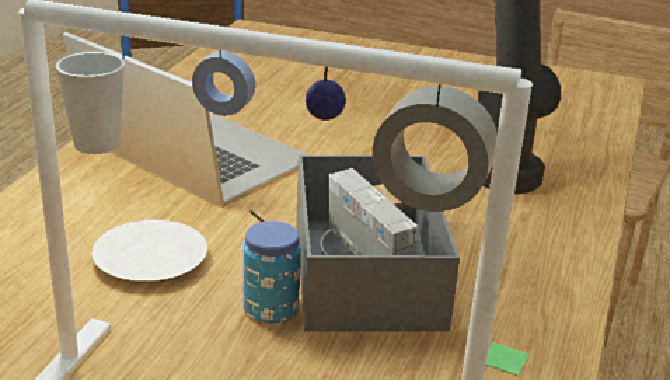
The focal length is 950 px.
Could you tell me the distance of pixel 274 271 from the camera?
4.129ft

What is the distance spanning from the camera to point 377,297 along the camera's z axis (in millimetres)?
1275

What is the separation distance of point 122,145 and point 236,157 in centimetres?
20.6

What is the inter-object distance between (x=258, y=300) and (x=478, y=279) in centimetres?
41.5

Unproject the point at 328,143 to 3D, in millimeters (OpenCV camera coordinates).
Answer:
(-12, -88, 1817)

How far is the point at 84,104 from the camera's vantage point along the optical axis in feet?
3.124

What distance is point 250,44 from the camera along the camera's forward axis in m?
0.914

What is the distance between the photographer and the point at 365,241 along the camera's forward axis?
1.339 m

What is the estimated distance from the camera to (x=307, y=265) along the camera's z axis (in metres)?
1.243

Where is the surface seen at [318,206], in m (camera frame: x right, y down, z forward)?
(-0.026, 0.027, 1.541)

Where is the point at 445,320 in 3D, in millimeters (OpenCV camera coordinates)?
(149, 177, 1301)

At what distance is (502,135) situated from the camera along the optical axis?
0.879m

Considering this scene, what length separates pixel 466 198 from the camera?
3.048 ft

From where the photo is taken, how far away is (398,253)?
127.8cm

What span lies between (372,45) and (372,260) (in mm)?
1150
